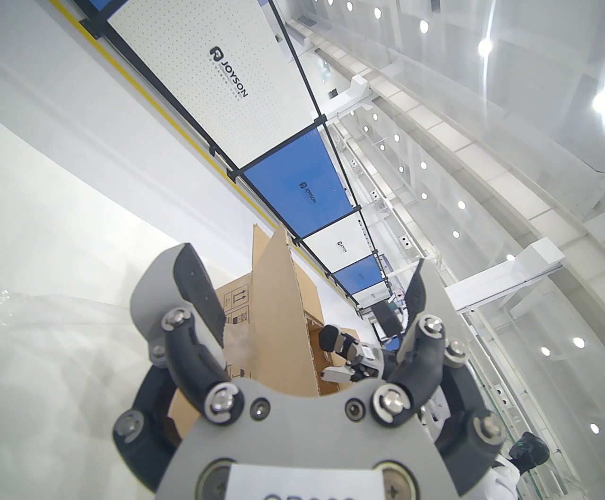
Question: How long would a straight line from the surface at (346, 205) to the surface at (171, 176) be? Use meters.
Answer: 2.24 m

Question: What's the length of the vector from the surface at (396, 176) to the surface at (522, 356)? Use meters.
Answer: 7.73 m

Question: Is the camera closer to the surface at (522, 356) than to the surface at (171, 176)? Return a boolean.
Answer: false

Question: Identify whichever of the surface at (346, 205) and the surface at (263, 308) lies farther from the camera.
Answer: the surface at (346, 205)

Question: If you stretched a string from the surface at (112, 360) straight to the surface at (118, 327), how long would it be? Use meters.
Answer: 0.04 m

